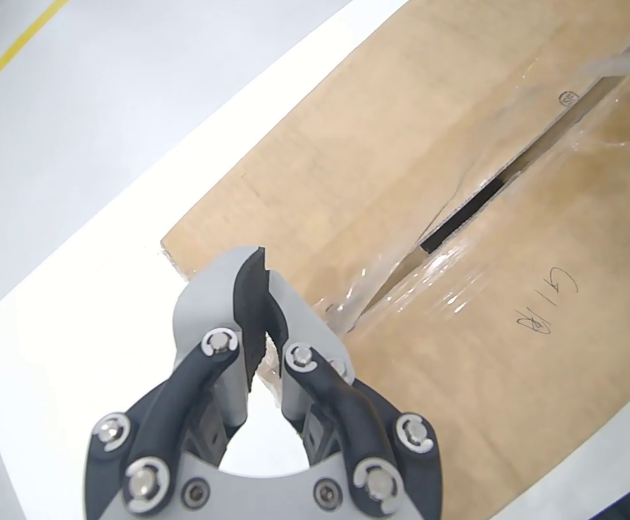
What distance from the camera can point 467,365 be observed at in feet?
0.569

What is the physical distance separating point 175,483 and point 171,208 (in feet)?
1.263

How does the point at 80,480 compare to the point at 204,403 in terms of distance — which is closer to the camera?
the point at 204,403

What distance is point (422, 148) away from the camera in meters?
0.195

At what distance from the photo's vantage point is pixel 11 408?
0.365 m

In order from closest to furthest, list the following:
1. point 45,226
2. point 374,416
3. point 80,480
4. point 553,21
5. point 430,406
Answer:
point 374,416, point 430,406, point 553,21, point 80,480, point 45,226

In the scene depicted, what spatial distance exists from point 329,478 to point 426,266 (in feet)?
0.461

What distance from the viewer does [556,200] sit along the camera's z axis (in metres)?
0.182

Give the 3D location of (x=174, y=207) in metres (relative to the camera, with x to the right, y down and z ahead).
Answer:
(-0.183, -0.070, 0.389)

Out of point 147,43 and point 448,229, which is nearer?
point 448,229

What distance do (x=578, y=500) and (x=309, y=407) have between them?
14.61 inches

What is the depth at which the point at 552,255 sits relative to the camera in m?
0.178

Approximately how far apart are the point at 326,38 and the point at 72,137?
4.386 feet

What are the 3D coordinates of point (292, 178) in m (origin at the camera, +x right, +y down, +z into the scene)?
(-0.014, -0.052, 0.202)

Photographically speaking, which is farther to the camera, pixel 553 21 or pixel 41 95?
pixel 41 95

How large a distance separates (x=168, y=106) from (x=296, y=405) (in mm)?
1375

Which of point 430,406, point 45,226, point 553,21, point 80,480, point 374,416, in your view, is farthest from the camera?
point 45,226

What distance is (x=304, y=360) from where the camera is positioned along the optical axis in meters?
0.085

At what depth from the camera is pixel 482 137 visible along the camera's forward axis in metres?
0.192

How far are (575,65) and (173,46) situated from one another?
1.461 meters

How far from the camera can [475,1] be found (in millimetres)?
205

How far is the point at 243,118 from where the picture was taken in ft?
1.304

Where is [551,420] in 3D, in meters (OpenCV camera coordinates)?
(0.121, 0.082, 0.166)
